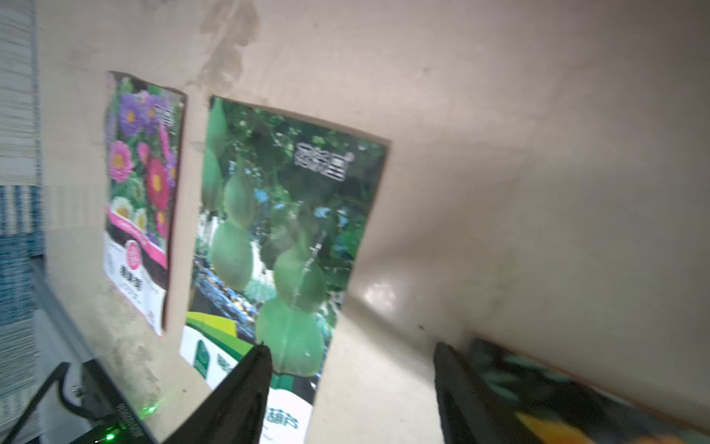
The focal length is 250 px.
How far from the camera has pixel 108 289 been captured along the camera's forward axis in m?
0.249

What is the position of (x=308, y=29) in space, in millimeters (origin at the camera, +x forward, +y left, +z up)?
(112, 19, 80)

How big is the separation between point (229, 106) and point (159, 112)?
0.072 metres

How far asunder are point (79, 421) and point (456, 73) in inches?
19.49

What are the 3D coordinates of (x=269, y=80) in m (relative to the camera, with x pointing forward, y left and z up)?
(0.126, 0.041, 0.066)

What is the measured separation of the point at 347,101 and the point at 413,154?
0.037 m

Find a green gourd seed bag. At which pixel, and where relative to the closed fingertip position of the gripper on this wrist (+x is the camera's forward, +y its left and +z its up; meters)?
(277, 230), offset (0.038, 0.040, 0.045)

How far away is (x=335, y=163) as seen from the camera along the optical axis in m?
0.113

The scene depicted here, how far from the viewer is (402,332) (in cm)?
10.6

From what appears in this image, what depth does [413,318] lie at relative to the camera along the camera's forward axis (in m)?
0.103

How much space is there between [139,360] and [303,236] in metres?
0.232

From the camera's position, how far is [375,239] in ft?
0.353

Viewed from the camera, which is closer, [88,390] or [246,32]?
[246,32]

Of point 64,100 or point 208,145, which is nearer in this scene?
point 208,145

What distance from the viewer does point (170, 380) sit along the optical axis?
0.207 m

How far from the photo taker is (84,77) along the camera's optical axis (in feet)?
0.737

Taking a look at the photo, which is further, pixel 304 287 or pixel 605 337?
pixel 304 287

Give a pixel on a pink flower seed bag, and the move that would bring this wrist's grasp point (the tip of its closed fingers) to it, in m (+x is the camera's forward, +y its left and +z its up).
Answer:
(142, 192), offset (0.100, 0.164, 0.071)

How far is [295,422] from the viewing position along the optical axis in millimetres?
141
